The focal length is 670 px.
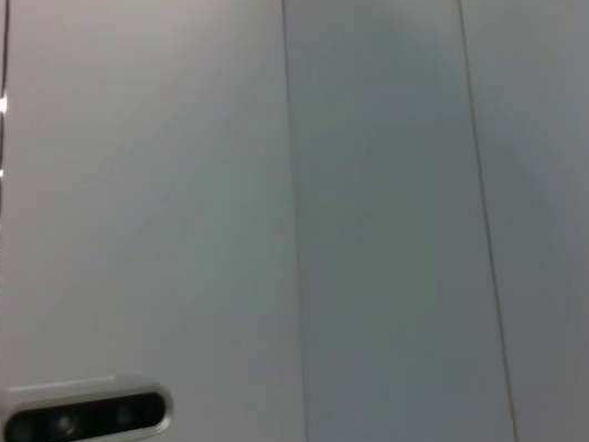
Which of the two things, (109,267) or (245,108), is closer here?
(109,267)

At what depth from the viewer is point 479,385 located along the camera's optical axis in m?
0.63

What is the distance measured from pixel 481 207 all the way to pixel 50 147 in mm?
527

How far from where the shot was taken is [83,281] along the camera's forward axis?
0.82m

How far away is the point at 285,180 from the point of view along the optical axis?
99.3 cm

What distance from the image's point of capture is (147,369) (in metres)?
0.83

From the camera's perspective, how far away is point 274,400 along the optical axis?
903mm

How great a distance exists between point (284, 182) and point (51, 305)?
0.37m

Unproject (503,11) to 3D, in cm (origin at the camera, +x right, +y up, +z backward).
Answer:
(19.9, 19.9, -63.9)

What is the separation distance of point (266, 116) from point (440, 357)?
480mm

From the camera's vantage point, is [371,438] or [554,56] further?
[371,438]

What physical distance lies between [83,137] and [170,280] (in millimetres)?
214

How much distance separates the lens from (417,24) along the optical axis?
0.76 m

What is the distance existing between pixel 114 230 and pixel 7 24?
0.29 meters

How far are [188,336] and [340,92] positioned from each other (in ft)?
1.25

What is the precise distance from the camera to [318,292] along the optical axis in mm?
908

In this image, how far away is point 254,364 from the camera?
35.52 inches

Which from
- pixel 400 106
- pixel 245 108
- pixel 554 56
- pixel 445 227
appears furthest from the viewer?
pixel 245 108

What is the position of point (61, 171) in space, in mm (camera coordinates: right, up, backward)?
(-289, 61, -840)

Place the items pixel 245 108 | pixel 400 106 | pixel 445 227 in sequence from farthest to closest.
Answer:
pixel 245 108 > pixel 400 106 > pixel 445 227

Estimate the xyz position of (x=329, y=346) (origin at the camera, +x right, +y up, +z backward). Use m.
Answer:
(0.046, -0.165, -0.872)

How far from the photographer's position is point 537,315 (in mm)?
574

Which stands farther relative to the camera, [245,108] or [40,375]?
[245,108]
